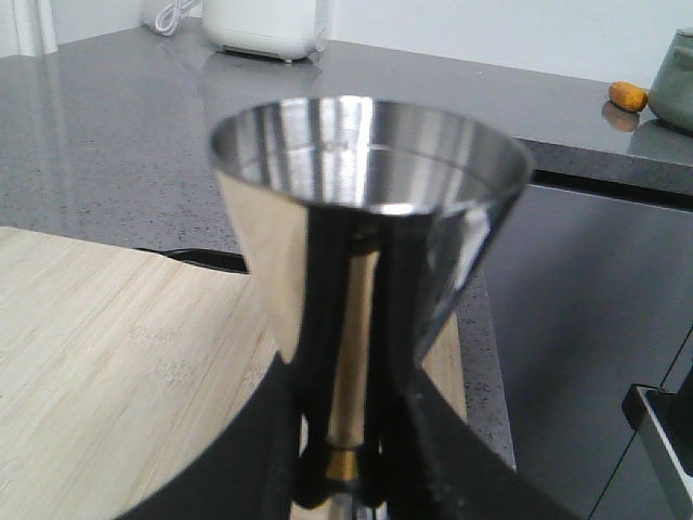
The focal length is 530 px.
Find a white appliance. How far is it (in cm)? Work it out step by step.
Location: (285, 29)
Edges: (206, 30), (326, 30)
Size in the image = 326 - 206 = 120 px
True size ≈ 21.2 cm
Depth = focal length * true size / size in the image = 530 * 21.2 / 120 = 93.6 cm
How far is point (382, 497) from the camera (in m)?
0.07
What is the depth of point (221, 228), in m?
0.39
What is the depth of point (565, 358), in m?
0.85
